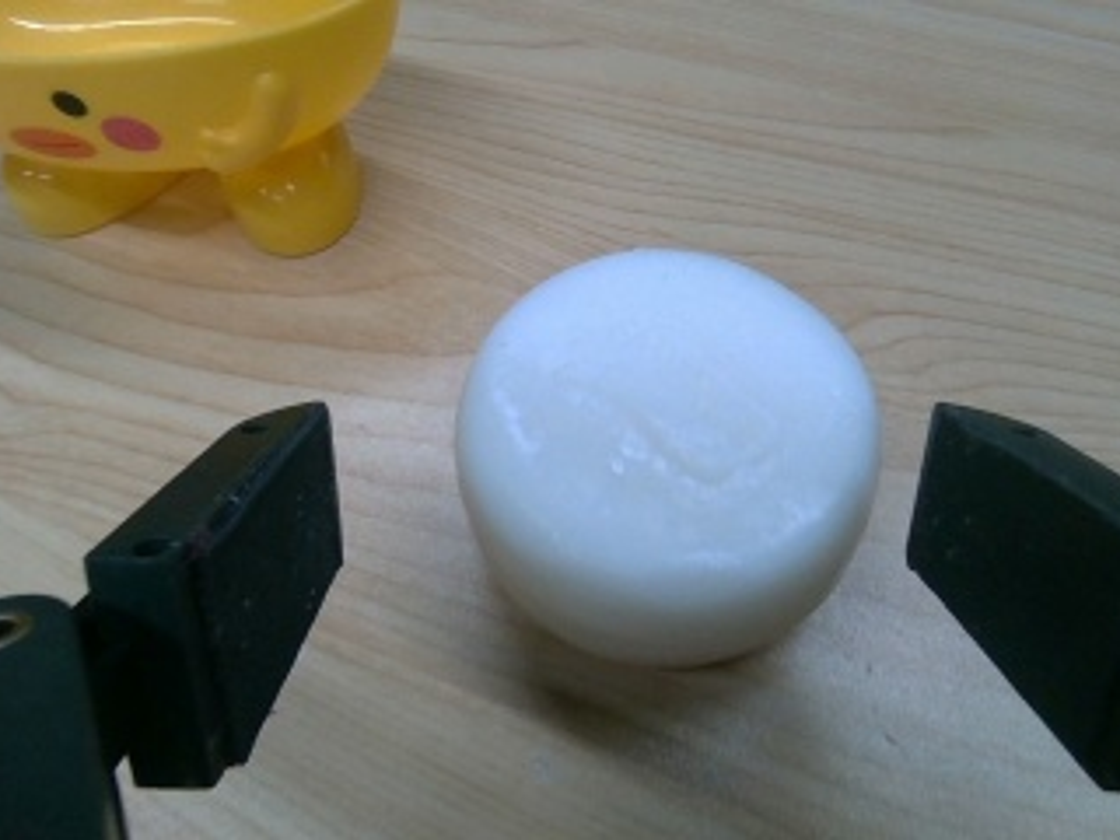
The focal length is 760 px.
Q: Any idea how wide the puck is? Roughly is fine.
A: 6 centimeters
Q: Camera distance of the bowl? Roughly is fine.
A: 13 centimeters
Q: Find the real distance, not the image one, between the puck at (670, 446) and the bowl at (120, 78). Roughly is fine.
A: 12 centimeters
